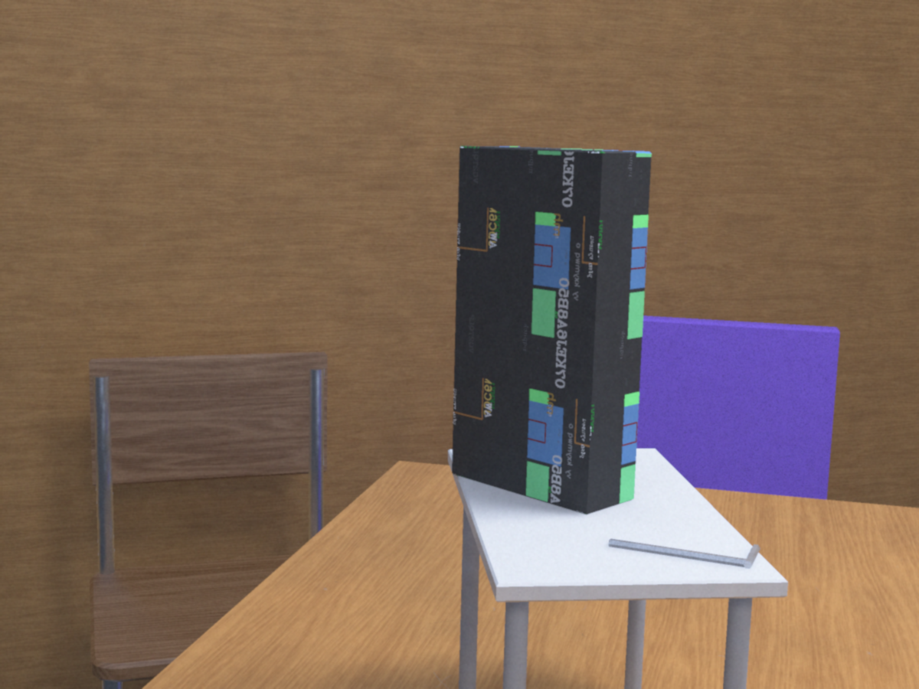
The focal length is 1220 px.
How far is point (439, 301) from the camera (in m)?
2.549
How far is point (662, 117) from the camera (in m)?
2.624
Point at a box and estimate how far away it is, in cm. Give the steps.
Pixel: (550, 321)
Edge pixels: (542, 501), (555, 148)
Apparent span = √((555 − 542)² + (501 − 148)²) = 353 px
Physical span ≈ 17.2 cm
Depth = focal length × physical span / apparent span = 1220 × 17.2 / 353 = 59.4 cm
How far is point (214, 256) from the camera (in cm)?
239.7
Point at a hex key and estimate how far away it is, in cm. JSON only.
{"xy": [688, 553], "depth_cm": 52.3}
